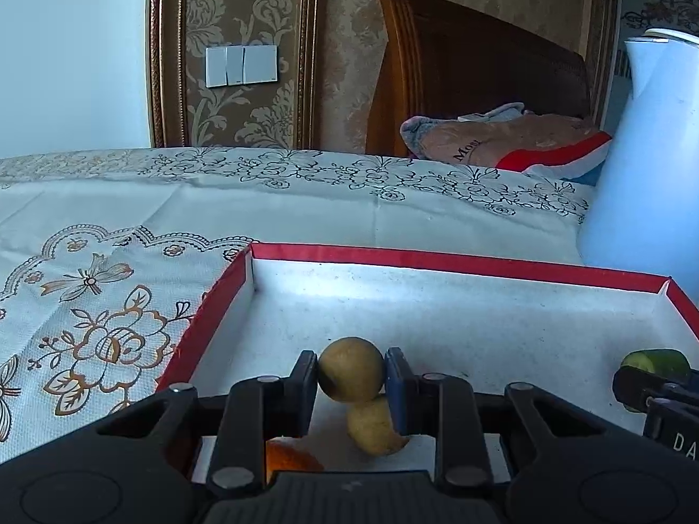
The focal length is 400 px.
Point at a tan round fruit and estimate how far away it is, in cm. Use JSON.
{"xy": [350, 363], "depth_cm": 14.0}
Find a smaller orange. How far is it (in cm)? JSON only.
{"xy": [281, 456], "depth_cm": 12.2}
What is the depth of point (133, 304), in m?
0.230
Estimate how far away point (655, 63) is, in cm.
21.4
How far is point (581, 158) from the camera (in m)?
1.164
